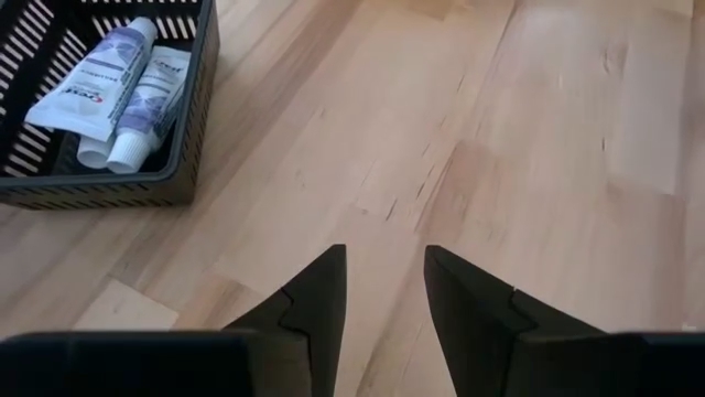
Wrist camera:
For the TCP to aim directly at the white mini toothpaste tube at (82, 108), the required in-plane correction is 0.156 m left and 0.038 m up.
The white mini toothpaste tube at (82, 108) is at a depth of 0.187 m.
